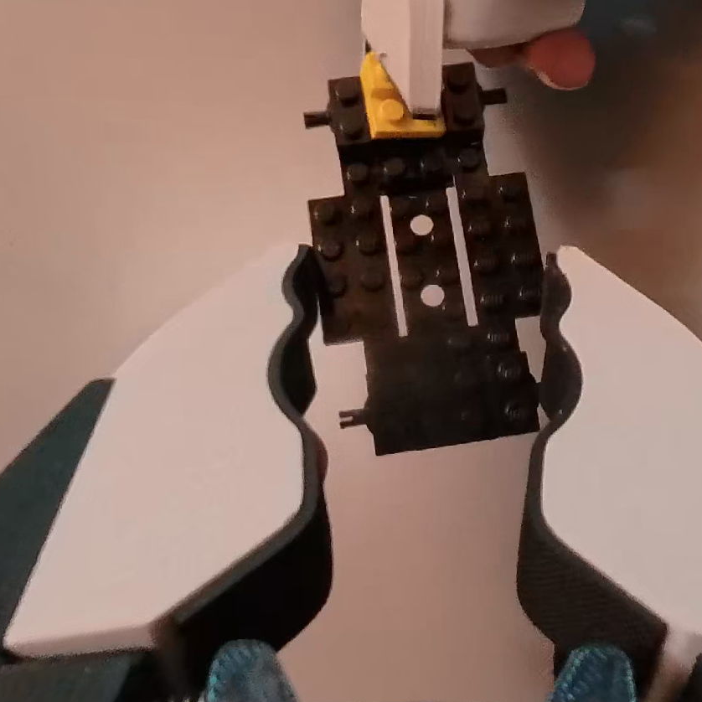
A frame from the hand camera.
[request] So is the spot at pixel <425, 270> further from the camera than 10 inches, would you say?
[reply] nope
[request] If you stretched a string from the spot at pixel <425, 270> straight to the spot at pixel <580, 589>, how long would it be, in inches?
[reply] 3.3 inches
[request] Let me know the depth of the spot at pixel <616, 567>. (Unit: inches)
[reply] 2.6 inches
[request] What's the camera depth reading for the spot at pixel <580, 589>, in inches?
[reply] 2.7 inches
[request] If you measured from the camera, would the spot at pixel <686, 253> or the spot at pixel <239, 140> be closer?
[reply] the spot at pixel <686, 253>
